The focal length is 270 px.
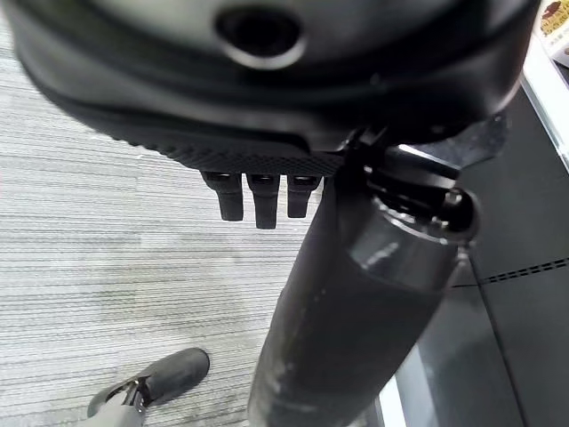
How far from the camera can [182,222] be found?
0.593 meters

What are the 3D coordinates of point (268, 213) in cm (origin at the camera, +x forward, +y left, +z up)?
(17.7, 1.9, 0.7)

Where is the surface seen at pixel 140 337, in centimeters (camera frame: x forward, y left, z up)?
(51.5, 29.8, -21.7)

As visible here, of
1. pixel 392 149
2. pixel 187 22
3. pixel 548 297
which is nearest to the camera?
pixel 187 22

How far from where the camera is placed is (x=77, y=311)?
50.1 centimetres

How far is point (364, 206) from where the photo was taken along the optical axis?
0.061 meters

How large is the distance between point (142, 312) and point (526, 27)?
0.626 m

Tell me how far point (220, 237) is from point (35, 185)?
1.245ft

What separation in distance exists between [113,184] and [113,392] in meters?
0.398

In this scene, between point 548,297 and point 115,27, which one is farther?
point 548,297

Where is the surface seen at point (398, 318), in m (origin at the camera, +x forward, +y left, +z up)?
(0.066, -0.025, -0.023)

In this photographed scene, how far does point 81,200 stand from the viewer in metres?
0.556

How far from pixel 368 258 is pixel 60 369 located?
2.118ft

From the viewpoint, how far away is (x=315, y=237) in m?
0.074

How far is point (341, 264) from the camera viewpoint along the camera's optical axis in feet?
0.209

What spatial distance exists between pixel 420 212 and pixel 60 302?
2.154 ft

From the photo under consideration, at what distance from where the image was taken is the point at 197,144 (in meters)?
0.063

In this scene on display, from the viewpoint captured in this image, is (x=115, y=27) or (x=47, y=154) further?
(x=47, y=154)

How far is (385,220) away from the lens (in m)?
0.058

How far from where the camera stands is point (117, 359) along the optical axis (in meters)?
0.496

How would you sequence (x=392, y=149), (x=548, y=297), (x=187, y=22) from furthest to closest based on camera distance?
(x=548, y=297), (x=392, y=149), (x=187, y=22)

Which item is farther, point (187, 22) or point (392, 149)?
point (392, 149)

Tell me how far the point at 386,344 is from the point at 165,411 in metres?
0.589
